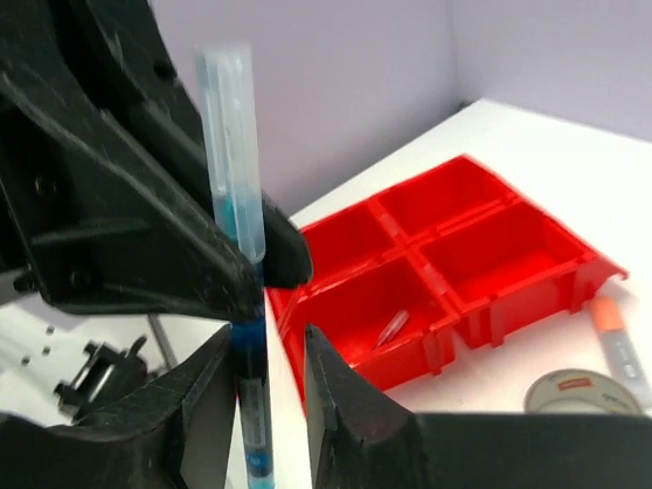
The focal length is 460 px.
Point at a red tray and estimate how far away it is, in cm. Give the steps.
Position in the image: (450, 248)
Edge pixels: (281, 339), (551, 219)
Size in pixels = √((551 - 281)² + (339 - 219)²) = 295 px
Real size ≈ 33.5 cm
Distance from the camera = focal length × real size / size in pixels = 460 × 33.5 / 295 = 52.2 cm
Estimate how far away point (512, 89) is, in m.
0.766
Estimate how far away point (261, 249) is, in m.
0.111
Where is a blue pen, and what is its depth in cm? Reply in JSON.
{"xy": [224, 69], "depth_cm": 9.3}
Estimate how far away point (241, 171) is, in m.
0.104
